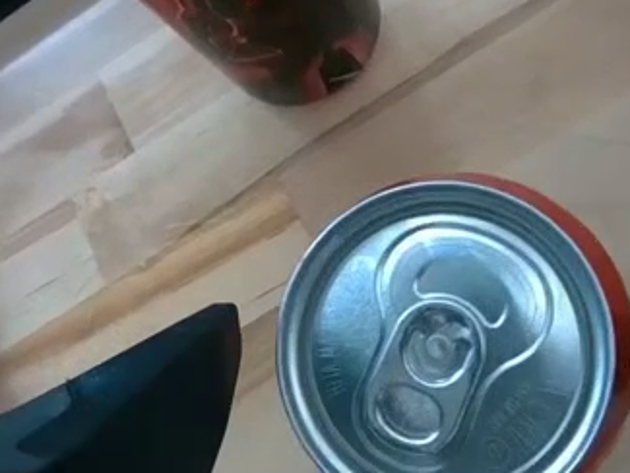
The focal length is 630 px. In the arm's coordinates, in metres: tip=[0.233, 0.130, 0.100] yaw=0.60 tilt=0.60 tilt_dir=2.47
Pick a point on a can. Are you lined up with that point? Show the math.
Can: pixel (460, 340)
Where the gripper would land, going straight down: (443, 332)
Error right in the picture ≈ 0.004 m
Error up in the picture ≈ -0.001 m
Picture right, in the arm's axes = (cos(yaw), sin(yaw)) = (cos(0.60), sin(0.60)) = (0.825, 0.565)
Picture up, in the arm's axes = (-sin(yaw), cos(yaw)) = (-0.565, 0.825)
Move = error right × picture right + error up × picture up = 0.004 × (0.825, 0.565) + (-0.001) × (-0.565, 0.825) = (0.004, 0.001) m
Target = tip + move = (0.233, 0.130) + (0.004, 0.001) = (0.237, 0.131) m
Length of the move = √(0.004² + 0.001²) = 0.004 m
Lined up (within 0.02 m)? 0.004 < 0.02, so yes
